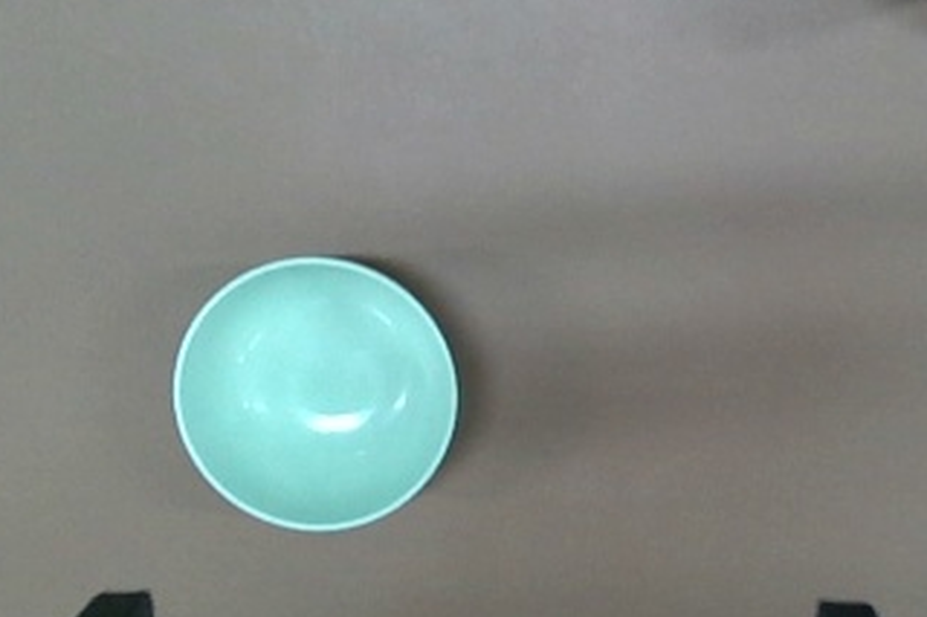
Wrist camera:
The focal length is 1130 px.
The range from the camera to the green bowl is 22.8 inches.
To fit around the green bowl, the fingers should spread 5.4 inches.
